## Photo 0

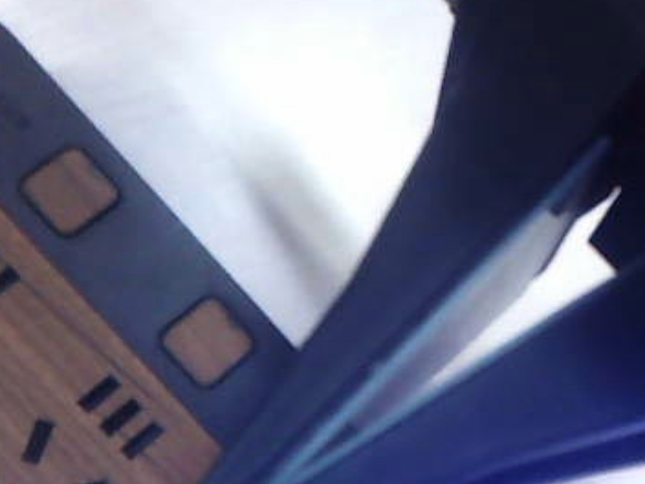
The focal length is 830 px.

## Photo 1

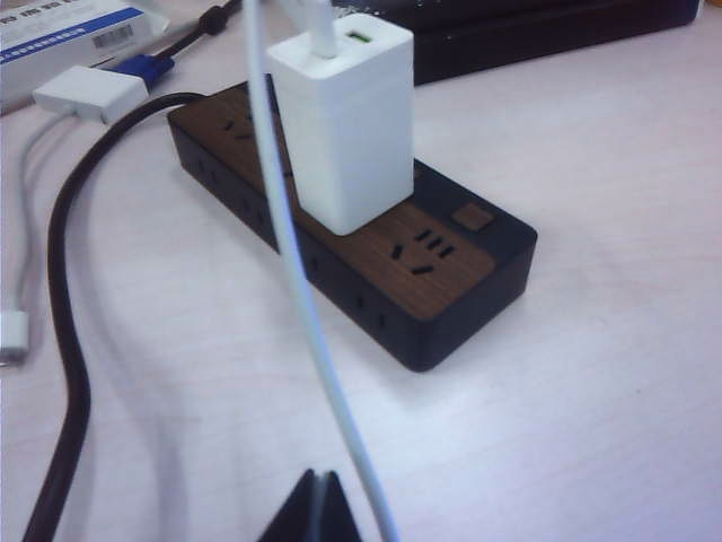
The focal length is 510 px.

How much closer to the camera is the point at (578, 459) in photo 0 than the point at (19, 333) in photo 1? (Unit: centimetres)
9.7
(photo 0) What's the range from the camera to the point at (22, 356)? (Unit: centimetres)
17.1
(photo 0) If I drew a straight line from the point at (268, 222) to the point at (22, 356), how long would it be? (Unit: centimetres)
6.8
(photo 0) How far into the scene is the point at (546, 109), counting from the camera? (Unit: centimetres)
9.2
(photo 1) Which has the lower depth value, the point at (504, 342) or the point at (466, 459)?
point at (466, 459)
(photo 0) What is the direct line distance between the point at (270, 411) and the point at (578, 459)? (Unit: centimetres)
4.9
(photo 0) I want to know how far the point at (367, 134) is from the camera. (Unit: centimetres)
22.2
